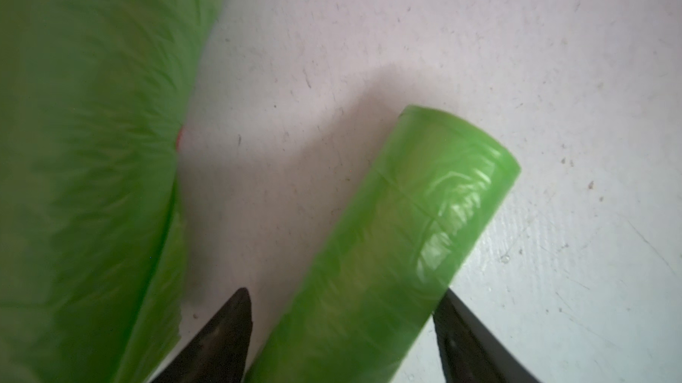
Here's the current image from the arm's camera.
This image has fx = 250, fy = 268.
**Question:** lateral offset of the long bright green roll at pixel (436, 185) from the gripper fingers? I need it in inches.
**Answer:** right 1.0

